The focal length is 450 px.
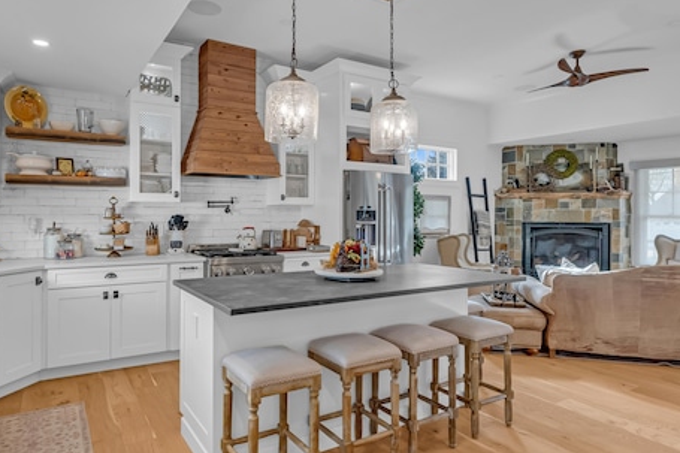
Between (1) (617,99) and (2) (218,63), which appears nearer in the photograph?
(2) (218,63)

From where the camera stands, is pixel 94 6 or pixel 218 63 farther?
pixel 218 63

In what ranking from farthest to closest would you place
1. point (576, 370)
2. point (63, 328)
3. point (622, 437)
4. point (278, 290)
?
point (576, 370) → point (63, 328) → point (622, 437) → point (278, 290)

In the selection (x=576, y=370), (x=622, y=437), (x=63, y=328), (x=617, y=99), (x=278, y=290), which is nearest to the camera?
(x=278, y=290)

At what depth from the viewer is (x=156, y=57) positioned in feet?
12.7

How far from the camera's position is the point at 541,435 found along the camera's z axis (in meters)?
2.78

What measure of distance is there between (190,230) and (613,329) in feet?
12.9

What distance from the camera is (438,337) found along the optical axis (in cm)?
252

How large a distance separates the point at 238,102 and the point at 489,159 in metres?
4.52

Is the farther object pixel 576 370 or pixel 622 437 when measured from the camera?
pixel 576 370

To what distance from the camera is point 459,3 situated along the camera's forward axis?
3650mm

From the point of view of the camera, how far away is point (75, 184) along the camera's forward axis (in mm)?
3730

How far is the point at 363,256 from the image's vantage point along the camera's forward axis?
2.72 metres

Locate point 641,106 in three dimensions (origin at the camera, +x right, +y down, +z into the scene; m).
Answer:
(3.54, -1.43, 5.64)

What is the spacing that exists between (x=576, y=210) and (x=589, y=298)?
11.1 feet

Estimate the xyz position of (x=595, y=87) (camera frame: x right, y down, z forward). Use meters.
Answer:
(3.22, -1.78, 6.01)

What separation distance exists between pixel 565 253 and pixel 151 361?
20.5 feet

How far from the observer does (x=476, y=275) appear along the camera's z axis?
9.76ft

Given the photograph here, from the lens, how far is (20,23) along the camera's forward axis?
8.24 feet

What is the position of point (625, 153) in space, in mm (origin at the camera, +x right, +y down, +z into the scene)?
(4178, -1095, 7042)

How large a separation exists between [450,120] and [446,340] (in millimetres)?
4879

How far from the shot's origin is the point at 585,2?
371 cm

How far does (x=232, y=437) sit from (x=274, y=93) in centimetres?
182
